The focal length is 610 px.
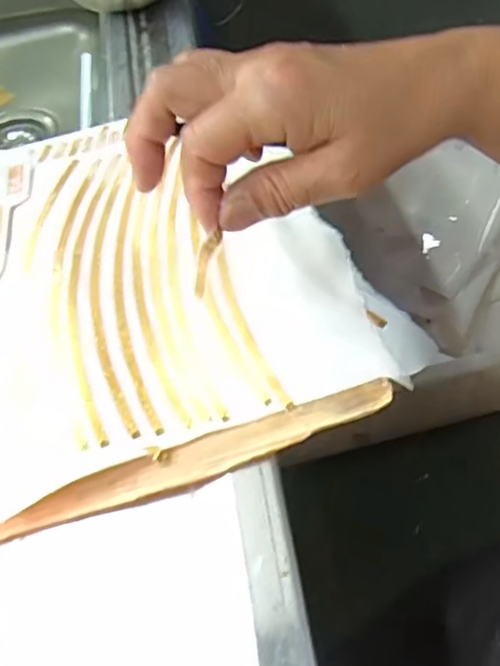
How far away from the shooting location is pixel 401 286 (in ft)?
3.02

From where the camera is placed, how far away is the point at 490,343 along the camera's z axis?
87.8cm

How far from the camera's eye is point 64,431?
0.33 metres

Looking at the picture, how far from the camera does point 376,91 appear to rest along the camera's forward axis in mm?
223

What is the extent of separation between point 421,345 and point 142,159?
0.560ft

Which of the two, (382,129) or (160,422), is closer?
(382,129)

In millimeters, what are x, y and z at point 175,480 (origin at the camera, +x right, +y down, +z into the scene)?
(-36, 72, 306)

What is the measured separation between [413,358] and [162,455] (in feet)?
0.45

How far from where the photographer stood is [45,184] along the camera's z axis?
1.456ft

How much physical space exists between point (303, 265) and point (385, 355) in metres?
0.08

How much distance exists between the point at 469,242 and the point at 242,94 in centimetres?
72.8

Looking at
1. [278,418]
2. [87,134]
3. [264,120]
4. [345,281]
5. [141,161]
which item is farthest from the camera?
[87,134]

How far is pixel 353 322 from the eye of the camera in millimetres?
326

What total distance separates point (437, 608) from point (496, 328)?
58.4 cm

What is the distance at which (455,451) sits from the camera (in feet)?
3.20

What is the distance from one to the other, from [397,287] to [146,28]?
0.53 m

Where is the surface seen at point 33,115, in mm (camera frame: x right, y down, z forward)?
(-245, -246, 689)

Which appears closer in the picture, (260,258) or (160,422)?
(160,422)

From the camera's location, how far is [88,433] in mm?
318

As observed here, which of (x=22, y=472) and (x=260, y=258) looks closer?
(x=22, y=472)

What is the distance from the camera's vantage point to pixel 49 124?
685 millimetres

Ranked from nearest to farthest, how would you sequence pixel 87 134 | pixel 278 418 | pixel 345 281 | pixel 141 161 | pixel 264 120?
pixel 264 120
pixel 141 161
pixel 278 418
pixel 345 281
pixel 87 134

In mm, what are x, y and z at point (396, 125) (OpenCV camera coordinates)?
(56, -79, 228)
